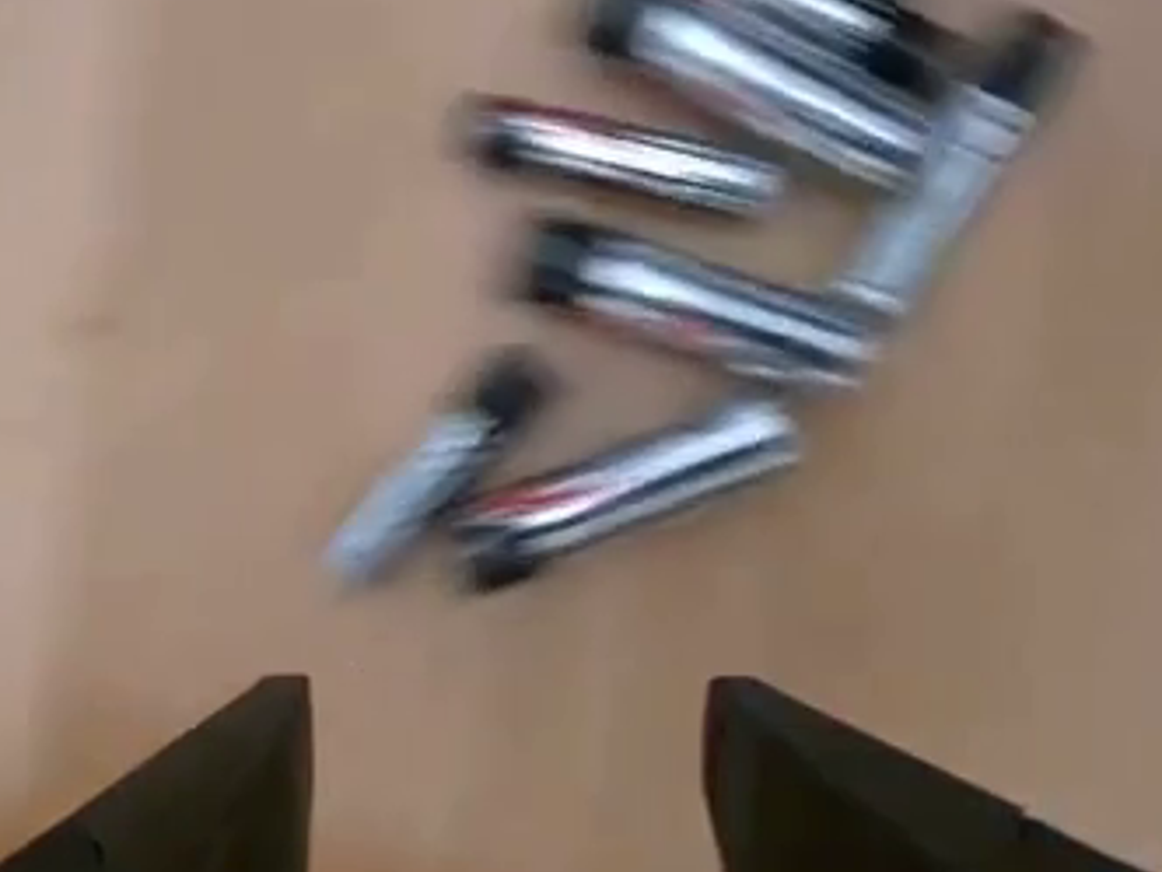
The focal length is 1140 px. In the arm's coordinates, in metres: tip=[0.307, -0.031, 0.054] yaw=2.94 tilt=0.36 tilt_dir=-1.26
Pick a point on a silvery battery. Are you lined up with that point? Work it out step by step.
Silvery battery: at (526, 523)
Spot straight below the gripper: (573, 641)
Offset right in the image ≈ -0.007 m
Offset up in the image ≈ 0.017 m
Image right, in the arm's axes = (cos(yaw), sin(yaw)) = (cos(2.94), sin(2.94)) = (-0.980, 0.200)
Image up, in the arm's axes = (-sin(yaw), cos(yaw)) = (-0.200, -0.980)
Move = offset right × image right + offset up × image up = -0.007 × (-0.980, 0.200) + 0.017 × (-0.200, -0.980) = (0.003, -0.018) m
Target = tip + move = (0.307, -0.031) + (0.003, -0.018) = (0.310, -0.049) m
Length of the move = √(0.003² + (-0.018)²) = 0.018 m
Lined up (within 0.02 m)? 0.018 < 0.02, so yes
